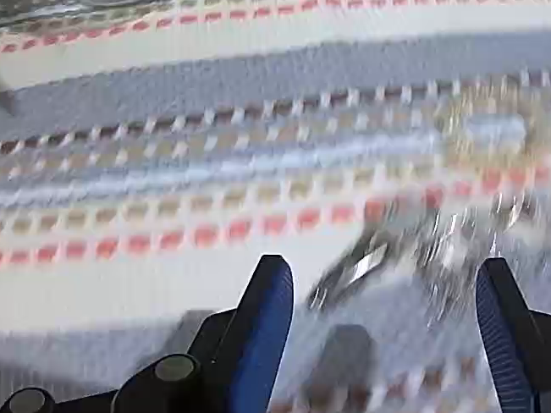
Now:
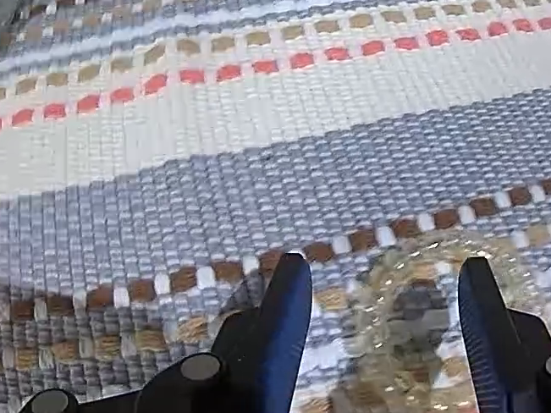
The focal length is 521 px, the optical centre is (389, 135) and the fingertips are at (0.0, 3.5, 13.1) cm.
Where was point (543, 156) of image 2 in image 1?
[550, 60]
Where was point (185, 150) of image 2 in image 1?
[335, 39]
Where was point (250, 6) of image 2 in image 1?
out of view
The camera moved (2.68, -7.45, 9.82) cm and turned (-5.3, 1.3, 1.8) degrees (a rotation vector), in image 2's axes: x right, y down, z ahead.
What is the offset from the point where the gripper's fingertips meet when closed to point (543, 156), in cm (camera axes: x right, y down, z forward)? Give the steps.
In image 1: (550, 60)
Lens distortion: small
Corrected for the turn = (550, 60) rotated by (5.3, -1.3, -1.8) degrees = (537, 6)
Shift in y = 6 - 156 = -150 px
Pixels from centre = 6 - 135 = -129 px
Depth = (focal length * move down - pixels from centre * move ahead) / shift = (521 * (-7.45) - (-129) * 9.82) / (-150) = (-3881.45 - (-1266.78)) / (-150) = -2614.67 / (-150) = 17.4 cm
Right of the camera ~ 5.3 cm
Down from the camera ~ 0.7 cm
From the fingertips = (right, down, depth) - fingertips = (5.3, 0.7, 17.4) - (0.0, 3.5, 13.1) = (5.3, -2.8, 4.3) cm
Is that point where the fingertips would close? no
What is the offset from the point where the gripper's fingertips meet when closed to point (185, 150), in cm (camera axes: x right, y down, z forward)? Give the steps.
In image 1: (335, 39)
Lens distortion: large, but it has little effect on this depth
Corrected for the turn = (335, 39) rotated by (5.3, -1.3, -1.8) degrees = (318, -10)
Shift in y = -10 - 150 = -160 px
Pixels from centre = -10 - 135 = -145 px
Depth = (focal length * move down - pixels from centre * move ahead) / shift = (521 * (-7.45) - (-145) * 9.82) / (-160) = (-3881.45 - (-1423.9)) / (-160) = -2457.55 / (-160) = 15.4 cm
Right of the camera ~ -6.4 cm
Down from the camera ~ 0.5 cm
From the fingertips = (right, down, depth) - fingertips = (-6.4, 0.5, 15.4) - (0.0, 3.5, 13.1) = (-6.4, -3.0, 2.3) cm
Is that point where the fingertips would close? no
